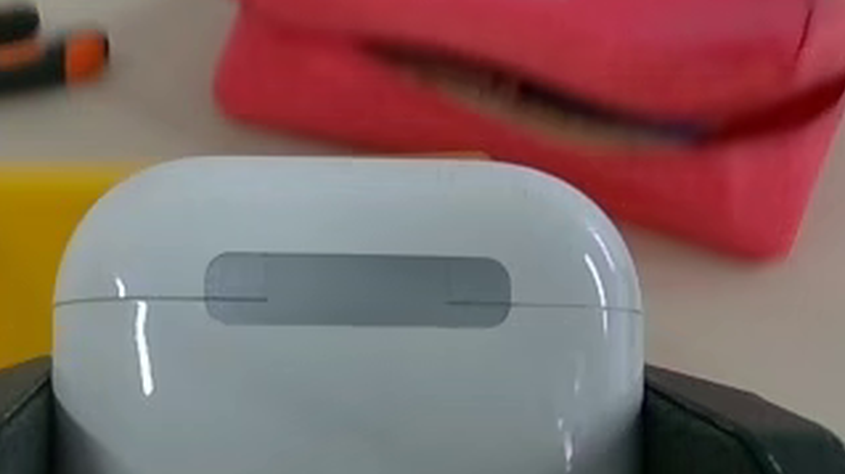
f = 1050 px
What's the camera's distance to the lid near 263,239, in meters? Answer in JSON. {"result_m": 0.089}
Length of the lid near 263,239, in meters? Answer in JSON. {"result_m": 0.047}
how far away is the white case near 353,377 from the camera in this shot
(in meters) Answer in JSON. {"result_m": 0.086}
